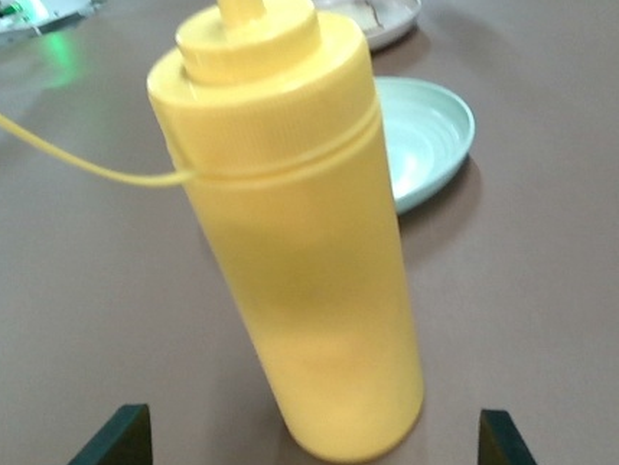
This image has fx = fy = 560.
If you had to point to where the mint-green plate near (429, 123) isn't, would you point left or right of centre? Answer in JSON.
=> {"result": "left"}
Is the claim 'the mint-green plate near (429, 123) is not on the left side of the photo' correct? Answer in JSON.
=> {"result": "yes"}
